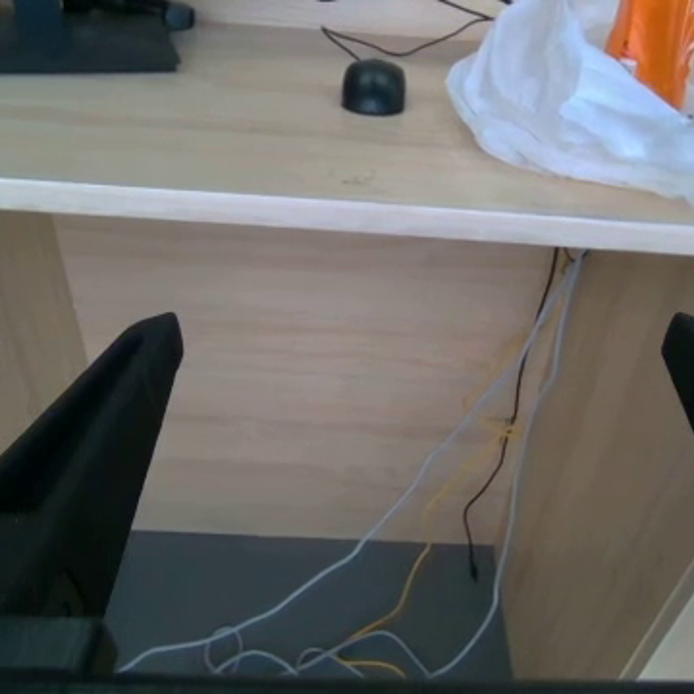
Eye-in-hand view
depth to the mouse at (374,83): 0.49 m.
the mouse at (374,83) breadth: 0.05 m.
